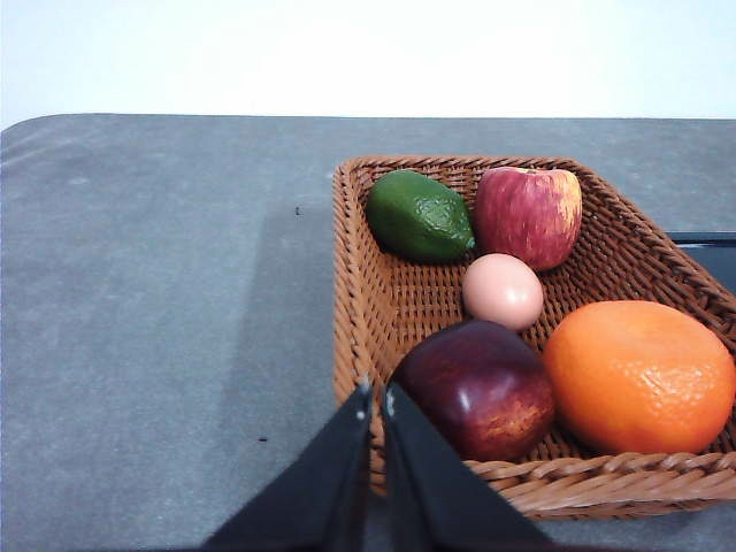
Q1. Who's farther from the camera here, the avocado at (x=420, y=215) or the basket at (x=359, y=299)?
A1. The farther one is the avocado.

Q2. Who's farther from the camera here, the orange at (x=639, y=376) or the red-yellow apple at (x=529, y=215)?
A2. The farther one is the red-yellow apple.

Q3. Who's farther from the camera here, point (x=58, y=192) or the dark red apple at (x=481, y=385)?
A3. The farther one is point (x=58, y=192).

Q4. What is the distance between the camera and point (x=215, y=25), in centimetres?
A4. Roughly 62.1 centimetres from the viewpoint.

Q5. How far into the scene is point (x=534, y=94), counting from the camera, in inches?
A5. 27.6 inches, roughly.

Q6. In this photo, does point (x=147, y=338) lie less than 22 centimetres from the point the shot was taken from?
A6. no

